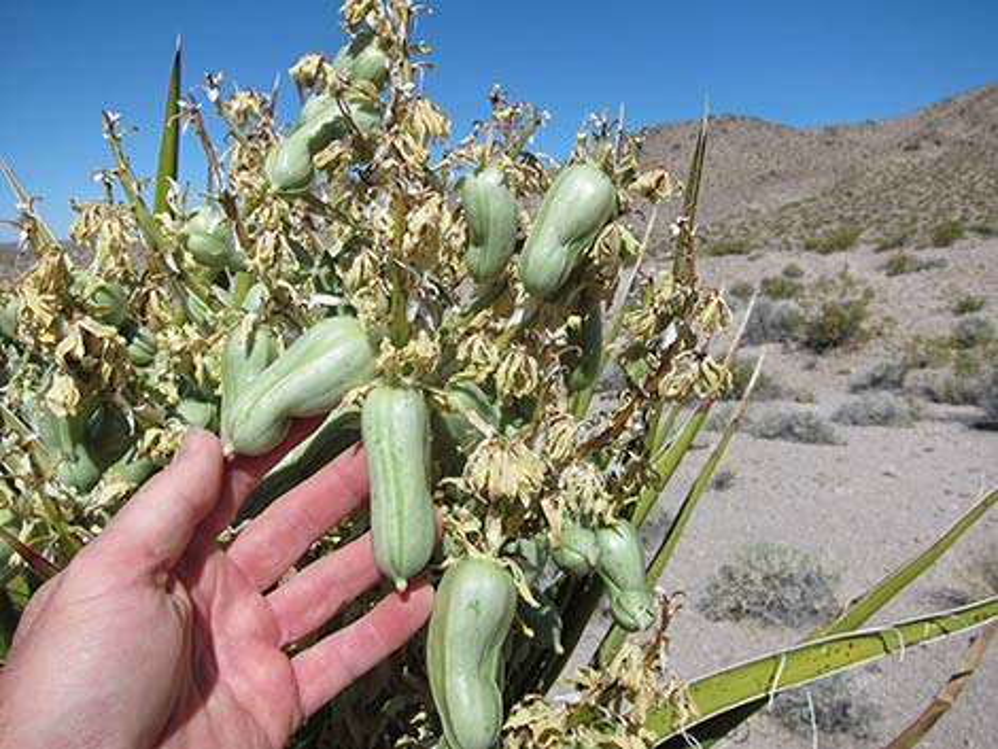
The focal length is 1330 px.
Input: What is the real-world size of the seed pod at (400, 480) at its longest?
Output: 9.4 centimeters
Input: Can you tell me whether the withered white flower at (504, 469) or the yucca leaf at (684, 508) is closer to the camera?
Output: the withered white flower
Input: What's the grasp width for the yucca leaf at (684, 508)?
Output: 3.0 centimeters
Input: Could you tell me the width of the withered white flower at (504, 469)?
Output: 3.6 centimeters
